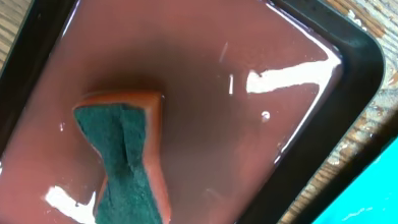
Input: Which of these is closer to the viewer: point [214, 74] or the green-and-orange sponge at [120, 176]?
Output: green-and-orange sponge at [120, 176]
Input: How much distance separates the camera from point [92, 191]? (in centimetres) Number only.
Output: 24.1
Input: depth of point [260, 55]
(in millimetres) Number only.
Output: 221
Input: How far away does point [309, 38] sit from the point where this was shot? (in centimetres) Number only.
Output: 21.8
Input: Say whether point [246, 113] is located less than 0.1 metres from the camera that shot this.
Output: no
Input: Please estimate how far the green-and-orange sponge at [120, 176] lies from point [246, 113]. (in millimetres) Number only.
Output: 102
